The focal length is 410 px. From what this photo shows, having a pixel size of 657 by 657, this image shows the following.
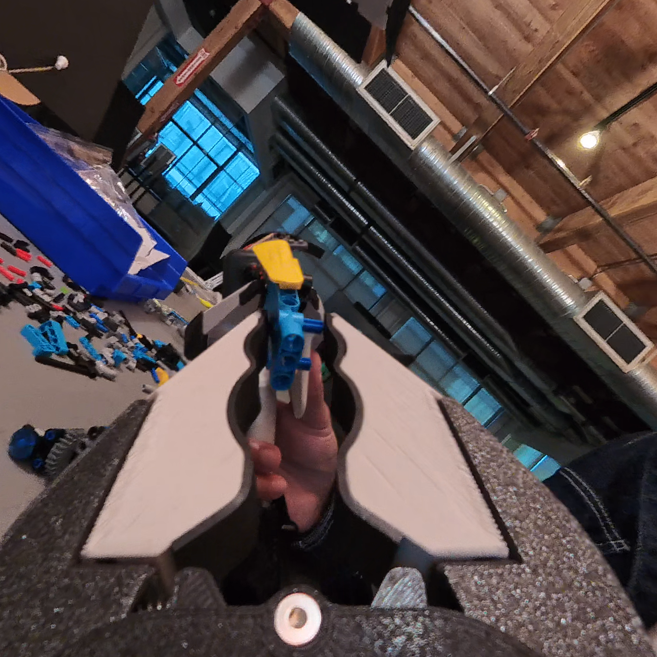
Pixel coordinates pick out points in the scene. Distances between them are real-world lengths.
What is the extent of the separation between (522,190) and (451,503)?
15.477ft

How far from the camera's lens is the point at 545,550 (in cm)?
6.4

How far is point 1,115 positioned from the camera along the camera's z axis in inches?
18.60

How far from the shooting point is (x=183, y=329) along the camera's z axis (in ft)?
2.32

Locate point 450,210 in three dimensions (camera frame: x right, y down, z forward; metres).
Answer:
(1.070, -1.036, 3.853)

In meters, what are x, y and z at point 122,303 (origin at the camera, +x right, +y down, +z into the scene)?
(-0.307, -0.033, 0.583)

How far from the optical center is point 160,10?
488.3cm

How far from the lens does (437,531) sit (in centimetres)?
6.5

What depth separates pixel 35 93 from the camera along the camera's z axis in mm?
422

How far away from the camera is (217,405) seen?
0.292 feet

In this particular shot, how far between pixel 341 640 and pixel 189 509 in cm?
3.2

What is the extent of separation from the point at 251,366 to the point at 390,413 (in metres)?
0.04

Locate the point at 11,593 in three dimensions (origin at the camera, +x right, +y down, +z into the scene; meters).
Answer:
(-0.045, 0.038, 0.052)

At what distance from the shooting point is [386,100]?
3566mm

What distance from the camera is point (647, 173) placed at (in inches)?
127.30
